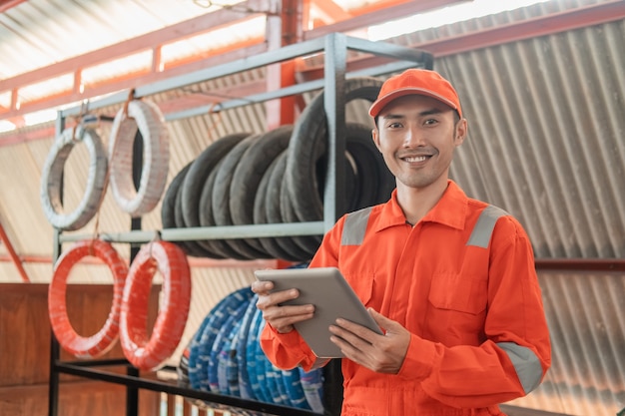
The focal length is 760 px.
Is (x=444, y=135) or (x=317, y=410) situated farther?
(x=317, y=410)

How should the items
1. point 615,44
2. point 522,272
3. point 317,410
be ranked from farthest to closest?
point 615,44 → point 317,410 → point 522,272

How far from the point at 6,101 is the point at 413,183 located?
10.5 meters

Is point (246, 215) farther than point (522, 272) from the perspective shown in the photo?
Yes

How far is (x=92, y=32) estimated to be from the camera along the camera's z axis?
344 inches

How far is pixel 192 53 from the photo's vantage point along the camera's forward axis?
793 centimetres

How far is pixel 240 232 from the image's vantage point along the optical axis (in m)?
3.94

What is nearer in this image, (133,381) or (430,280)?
(430,280)

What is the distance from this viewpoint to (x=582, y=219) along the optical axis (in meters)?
4.92

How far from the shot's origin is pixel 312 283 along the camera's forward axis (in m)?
1.94

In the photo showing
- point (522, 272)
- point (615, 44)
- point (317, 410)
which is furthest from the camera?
point (615, 44)

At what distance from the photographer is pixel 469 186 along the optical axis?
5.50 meters

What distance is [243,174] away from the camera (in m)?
4.02

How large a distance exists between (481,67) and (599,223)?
4.20ft

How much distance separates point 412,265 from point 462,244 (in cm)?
14

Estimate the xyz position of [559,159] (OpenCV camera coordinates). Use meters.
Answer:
(1.58, -0.31, 4.90)

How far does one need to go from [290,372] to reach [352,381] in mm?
1426

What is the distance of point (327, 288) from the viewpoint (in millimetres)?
1900

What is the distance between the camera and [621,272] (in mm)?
4582

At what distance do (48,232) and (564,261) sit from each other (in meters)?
8.13

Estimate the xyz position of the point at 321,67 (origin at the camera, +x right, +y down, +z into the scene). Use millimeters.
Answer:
(74, -1103, 5992)

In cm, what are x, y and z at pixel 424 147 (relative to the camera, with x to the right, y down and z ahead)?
(30, -16, 202)

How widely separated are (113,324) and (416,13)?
9.27 ft
